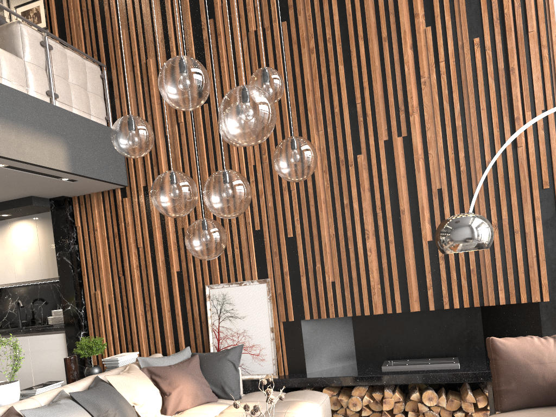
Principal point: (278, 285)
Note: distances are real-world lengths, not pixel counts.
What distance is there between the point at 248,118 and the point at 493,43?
332 centimetres

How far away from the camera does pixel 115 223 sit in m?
5.36

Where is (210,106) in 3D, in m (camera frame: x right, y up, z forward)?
(-0.70, 1.87, 4.95)

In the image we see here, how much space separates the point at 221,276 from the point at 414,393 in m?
2.24

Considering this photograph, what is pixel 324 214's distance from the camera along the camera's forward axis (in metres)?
4.62

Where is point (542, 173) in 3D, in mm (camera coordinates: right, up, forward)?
(2236, 951, 4022)

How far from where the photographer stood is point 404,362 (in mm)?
4688

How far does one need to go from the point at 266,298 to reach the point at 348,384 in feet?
3.82

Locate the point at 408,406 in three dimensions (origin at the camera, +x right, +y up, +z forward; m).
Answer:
(1.19, -1.10, 4.33)

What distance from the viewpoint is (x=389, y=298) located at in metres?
4.47

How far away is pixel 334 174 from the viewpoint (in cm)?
457

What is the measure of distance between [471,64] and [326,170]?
154cm

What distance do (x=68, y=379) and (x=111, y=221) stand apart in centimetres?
201

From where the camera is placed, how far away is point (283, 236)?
4.75 metres

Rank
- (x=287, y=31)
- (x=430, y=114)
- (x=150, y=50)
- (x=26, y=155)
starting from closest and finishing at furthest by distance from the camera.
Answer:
1. (x=26, y=155)
2. (x=430, y=114)
3. (x=287, y=31)
4. (x=150, y=50)

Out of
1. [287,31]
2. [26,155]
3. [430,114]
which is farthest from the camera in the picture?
[287,31]

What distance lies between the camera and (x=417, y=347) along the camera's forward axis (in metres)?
4.86

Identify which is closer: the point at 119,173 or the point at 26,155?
the point at 26,155

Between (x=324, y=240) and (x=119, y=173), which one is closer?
(x=324, y=240)

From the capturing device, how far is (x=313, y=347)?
4838 millimetres

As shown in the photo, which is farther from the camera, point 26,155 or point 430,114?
point 430,114

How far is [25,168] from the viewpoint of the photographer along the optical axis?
13.7 ft

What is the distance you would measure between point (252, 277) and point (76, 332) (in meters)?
2.22
